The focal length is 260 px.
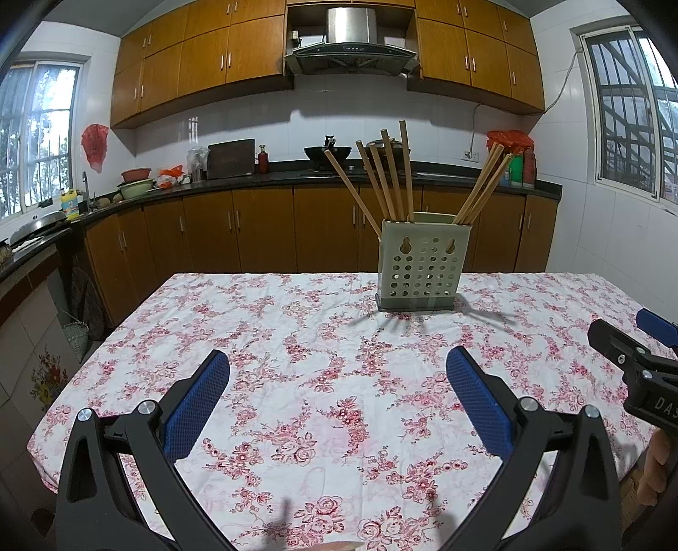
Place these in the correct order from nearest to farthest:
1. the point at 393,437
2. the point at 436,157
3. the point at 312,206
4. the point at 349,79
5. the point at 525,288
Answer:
the point at 393,437 < the point at 525,288 < the point at 312,206 < the point at 349,79 < the point at 436,157

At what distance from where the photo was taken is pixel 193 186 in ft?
5.03

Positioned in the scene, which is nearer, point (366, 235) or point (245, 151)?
point (366, 235)

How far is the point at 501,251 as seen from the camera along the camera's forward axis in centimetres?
157.9

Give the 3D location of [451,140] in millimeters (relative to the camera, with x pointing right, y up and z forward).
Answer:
(925, 1105, 1792)

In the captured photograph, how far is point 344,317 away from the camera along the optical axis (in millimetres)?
391

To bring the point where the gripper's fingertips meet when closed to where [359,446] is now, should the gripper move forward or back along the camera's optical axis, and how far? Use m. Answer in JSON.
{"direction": "forward", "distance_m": 0.065}

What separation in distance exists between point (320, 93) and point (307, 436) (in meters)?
2.14

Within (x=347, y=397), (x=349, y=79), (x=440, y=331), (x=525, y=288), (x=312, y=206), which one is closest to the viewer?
(x=347, y=397)

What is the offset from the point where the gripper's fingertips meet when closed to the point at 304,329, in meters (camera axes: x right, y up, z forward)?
(-0.048, -0.041, 0.230)

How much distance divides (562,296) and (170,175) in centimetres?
253.0

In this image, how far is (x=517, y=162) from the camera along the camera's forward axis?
1.61 meters

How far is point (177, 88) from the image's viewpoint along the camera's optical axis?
1280mm

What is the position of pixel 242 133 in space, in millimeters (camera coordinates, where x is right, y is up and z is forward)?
(-775, 1140, 1786)

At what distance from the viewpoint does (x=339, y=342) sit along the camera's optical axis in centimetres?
33.5

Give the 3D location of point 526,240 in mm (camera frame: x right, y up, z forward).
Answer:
(1371, 249, 1537)

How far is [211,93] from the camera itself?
4.644ft

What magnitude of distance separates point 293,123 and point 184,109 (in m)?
1.02

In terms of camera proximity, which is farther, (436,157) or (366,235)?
(436,157)

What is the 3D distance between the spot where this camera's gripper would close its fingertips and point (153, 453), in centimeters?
10.1

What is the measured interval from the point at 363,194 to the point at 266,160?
902 mm

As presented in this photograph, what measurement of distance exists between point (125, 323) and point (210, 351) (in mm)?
204

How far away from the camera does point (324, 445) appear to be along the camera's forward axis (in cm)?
19.7

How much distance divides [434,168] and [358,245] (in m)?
0.99

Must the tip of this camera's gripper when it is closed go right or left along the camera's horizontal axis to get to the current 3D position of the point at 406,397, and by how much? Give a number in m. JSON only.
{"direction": "right", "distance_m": 0.072}

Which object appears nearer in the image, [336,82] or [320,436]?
[320,436]

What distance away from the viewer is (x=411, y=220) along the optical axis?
338 mm
